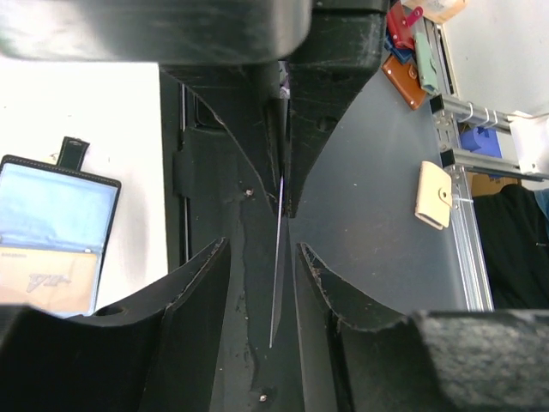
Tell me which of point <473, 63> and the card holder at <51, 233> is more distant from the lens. I think point <473, 63>.
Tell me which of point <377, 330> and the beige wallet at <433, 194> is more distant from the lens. I think the beige wallet at <433, 194>.
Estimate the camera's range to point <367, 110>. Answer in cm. 58.2 centimeters.
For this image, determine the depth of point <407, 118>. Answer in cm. About 63.7 centimeters from the camera.
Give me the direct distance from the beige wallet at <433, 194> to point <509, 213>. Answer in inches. Close to 18.3 inches.
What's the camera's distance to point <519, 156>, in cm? It's 78.4 centimeters away.
